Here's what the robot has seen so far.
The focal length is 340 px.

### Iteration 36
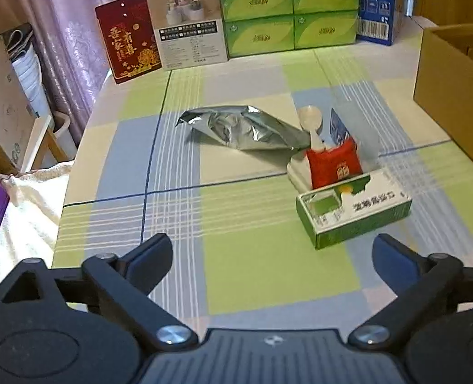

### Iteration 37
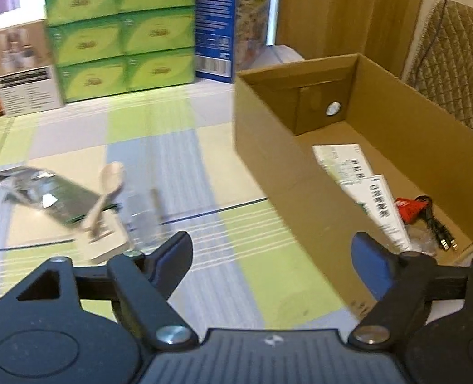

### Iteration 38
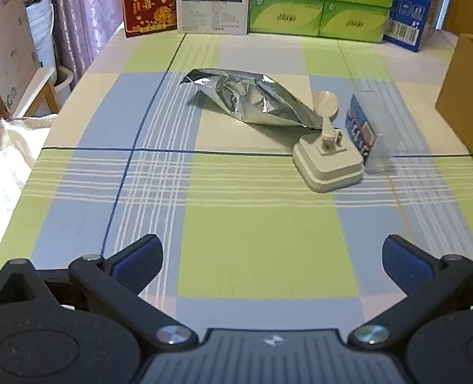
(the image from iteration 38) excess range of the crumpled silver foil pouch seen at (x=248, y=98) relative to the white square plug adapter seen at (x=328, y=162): 0.052 m

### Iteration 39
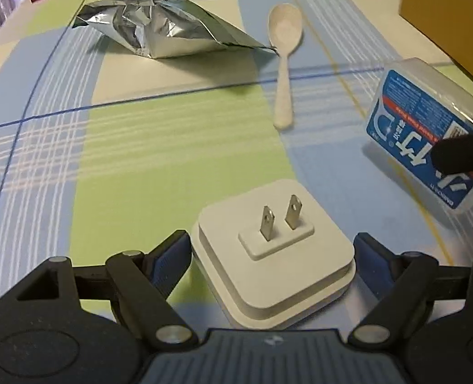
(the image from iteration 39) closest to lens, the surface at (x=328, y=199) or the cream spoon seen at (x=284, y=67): the surface at (x=328, y=199)

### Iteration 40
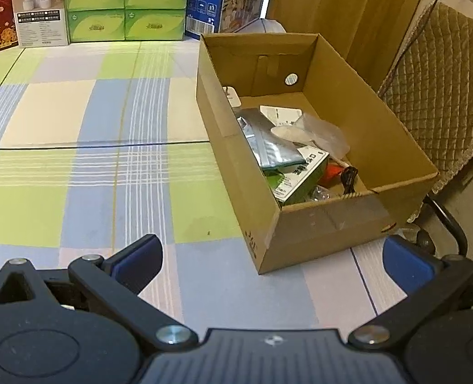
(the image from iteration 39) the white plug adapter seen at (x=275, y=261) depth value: 0.131 m
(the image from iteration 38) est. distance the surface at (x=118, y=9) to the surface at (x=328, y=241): 1.534 m
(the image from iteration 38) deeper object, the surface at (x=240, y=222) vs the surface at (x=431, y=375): the surface at (x=240, y=222)
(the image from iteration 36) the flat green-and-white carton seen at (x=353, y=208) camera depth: 0.333 m
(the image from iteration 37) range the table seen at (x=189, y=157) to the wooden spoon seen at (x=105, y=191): 0.134 m
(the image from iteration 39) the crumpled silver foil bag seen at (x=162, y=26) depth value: 0.258 m
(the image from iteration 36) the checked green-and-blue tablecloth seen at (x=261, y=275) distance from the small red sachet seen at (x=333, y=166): 0.138 m
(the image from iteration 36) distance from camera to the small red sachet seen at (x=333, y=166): 0.351 m
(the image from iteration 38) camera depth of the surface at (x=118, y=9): 1.365 m
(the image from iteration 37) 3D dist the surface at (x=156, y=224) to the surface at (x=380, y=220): 0.260 m
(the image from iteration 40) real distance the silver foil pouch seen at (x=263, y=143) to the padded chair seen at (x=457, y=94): 0.644 m
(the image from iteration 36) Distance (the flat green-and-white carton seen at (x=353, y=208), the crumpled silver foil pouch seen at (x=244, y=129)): 0.173 m
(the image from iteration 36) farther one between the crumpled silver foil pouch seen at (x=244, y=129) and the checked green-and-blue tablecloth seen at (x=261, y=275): the crumpled silver foil pouch
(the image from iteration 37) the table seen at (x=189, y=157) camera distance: 0.498 m
